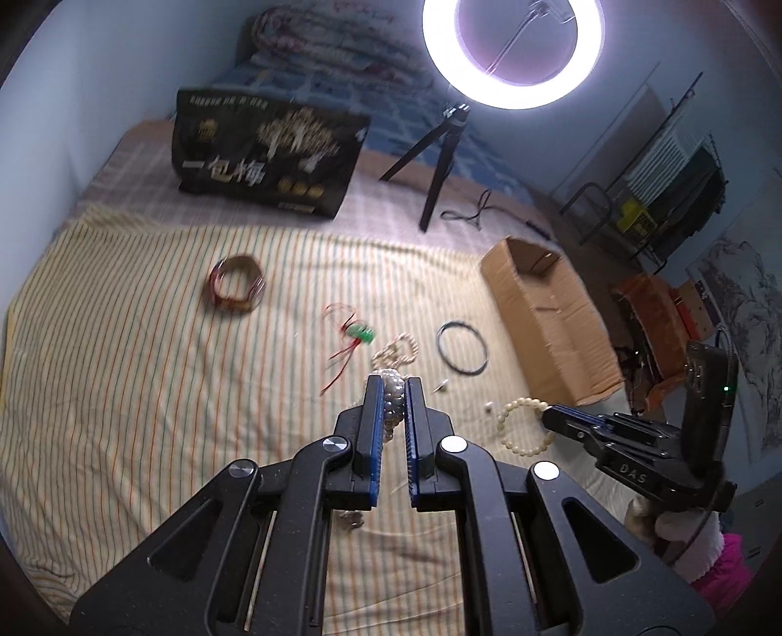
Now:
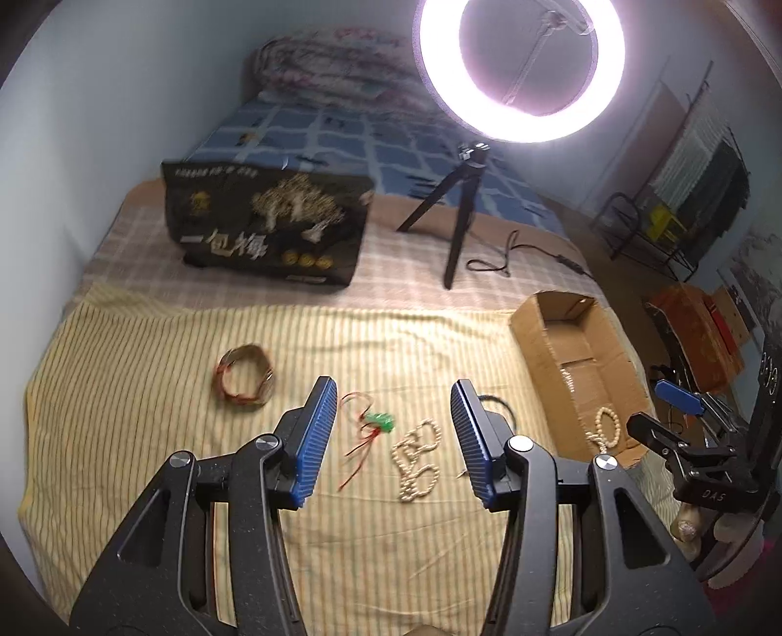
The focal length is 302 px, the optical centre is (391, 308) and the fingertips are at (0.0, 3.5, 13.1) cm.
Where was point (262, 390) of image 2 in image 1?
[252, 294]
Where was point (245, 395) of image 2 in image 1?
[235, 297]
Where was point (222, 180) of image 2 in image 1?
[233, 109]
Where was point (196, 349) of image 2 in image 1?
[189, 260]
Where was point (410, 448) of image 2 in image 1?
[389, 359]
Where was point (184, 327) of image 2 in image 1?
[179, 241]
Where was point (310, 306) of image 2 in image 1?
[299, 230]
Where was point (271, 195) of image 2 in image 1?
[276, 126]
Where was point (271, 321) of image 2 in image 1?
[263, 239]
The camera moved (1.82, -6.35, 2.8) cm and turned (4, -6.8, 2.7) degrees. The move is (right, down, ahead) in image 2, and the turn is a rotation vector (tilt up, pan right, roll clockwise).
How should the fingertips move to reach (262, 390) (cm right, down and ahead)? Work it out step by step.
In image 1: (252, 294)
Lens distortion: too large to triangulate
Depth by eye ≈ 24.7 cm
Right of the camera ≈ -11.6 cm
Down from the camera ≈ 7.4 cm
Offset = (right, down, depth) − fingertips = (-11.6, 7.4, 24.7) − (0.0, 3.5, 13.1) = (-11.6, 3.9, 11.6) cm
Is that point where the fingertips would close? no
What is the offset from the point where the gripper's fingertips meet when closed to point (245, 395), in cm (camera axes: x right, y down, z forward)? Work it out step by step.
In image 1: (235, 297)
Lens distortion: too large to triangulate
Depth by eye ≈ 24.0 cm
Right of the camera ≈ -13.1 cm
Down from the camera ≈ 7.8 cm
Offset = (right, down, depth) − fingertips = (-13.1, 7.8, 24.0) − (0.0, 3.5, 13.1) = (-13.1, 4.3, 10.9) cm
Is that point where the fingertips would close? no
